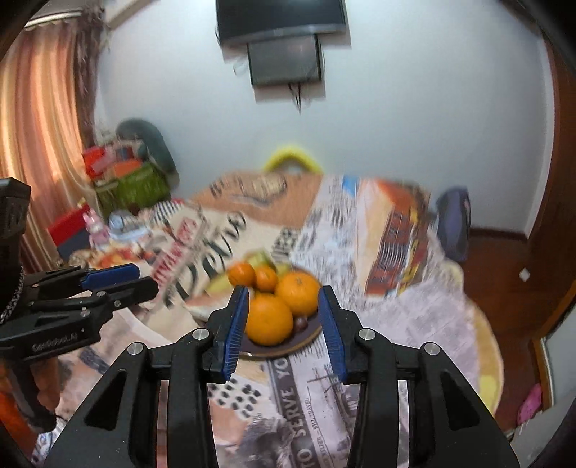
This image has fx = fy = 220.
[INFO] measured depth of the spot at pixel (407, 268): 36.0 cm.
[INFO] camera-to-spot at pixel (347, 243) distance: 42.4 cm.
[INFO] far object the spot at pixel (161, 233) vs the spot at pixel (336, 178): The spot at pixel (336, 178).
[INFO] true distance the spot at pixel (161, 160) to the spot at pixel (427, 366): 173.2 cm.
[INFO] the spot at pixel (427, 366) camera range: 5.6 cm.
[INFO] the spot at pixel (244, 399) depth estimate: 20.8 cm.
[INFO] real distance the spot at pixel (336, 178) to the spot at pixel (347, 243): 27.3 cm.
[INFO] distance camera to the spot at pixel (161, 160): 138.6 cm.
